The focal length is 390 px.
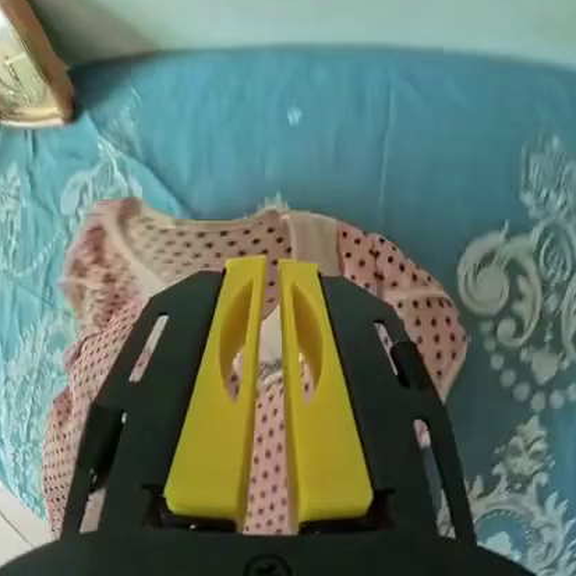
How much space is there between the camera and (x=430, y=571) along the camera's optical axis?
0.152ft

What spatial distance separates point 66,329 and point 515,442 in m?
0.691

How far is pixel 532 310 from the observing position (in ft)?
1.279

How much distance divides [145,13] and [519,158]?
2.063ft

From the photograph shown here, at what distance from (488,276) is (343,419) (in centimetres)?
40.4

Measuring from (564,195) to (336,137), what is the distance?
0.989 ft

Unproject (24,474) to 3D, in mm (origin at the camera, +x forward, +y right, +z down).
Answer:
(593, -499, 363)

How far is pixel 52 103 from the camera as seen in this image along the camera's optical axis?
67.4cm

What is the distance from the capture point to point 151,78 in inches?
25.32

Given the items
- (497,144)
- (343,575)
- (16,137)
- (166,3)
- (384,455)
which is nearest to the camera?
(343,575)

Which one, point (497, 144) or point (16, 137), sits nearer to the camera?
point (497, 144)

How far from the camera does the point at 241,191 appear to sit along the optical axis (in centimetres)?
53.6

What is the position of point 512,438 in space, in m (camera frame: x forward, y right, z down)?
(0.372, 0.248, 0.166)

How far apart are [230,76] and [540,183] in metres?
0.489

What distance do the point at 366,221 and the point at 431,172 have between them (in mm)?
103

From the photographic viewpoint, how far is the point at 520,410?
0.375 meters

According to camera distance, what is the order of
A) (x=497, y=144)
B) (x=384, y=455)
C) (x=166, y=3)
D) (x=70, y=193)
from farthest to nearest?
(x=70, y=193), (x=166, y=3), (x=497, y=144), (x=384, y=455)

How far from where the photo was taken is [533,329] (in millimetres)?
386

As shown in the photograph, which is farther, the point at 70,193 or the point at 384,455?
the point at 70,193

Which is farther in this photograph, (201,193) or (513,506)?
(201,193)

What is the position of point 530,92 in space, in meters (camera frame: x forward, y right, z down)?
(0.420, 0.324, -0.253)

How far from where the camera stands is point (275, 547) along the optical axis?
0.049m

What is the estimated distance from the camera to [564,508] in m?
0.332
